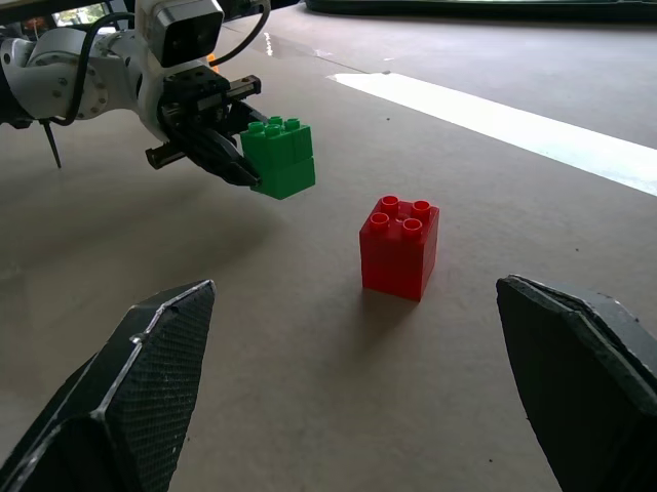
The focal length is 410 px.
In image pixels, stepping by dx = x of the red cube at column 400, row 230 minus x of the green cube at column 277, row 148 moves you which way, right or left? Format: JSON

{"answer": "right"}

If the camera were pointing due south, would the red cube at column 400, row 230 be east or west of the green cube at column 277, row 148? Format: JSON

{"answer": "west"}

